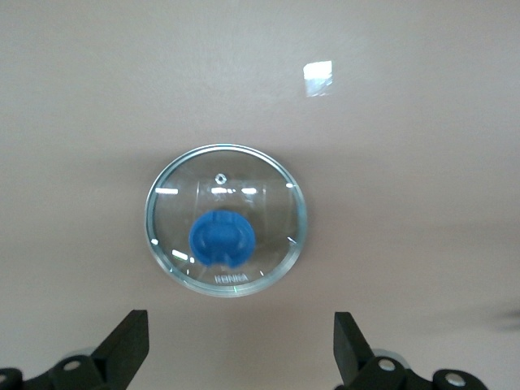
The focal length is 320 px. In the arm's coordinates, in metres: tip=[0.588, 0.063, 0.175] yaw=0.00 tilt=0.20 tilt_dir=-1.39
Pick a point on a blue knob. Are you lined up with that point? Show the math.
Blue knob: pixel (221, 235)
Where the gripper would land: (245, 225)
Gap right in the image: about -0.022 m
Gap up in the image: about -0.007 m
Image right, in the arm's axes = (cos(yaw), sin(yaw)) = (cos(0.00), sin(0.00)) = (1.000, 0.000)
Image up, in the arm's axes = (-sin(yaw), cos(yaw)) = (0.000, 1.000)
Move = gap right * image right + gap up * image up = -0.022 * (1.000, 0.000) + (-0.007) * (0.000, 1.000) = (-0.022, -0.007) m
New position = tip + move = (0.588, 0.063) + (-0.022, -0.007) = (0.566, 0.056) m
Distance to move = sqrt((-0.022)^2 + (-0.007)^2) = 0.023 m
Lined up (within 0.02 m)? 0.023 >= 0.02, so no
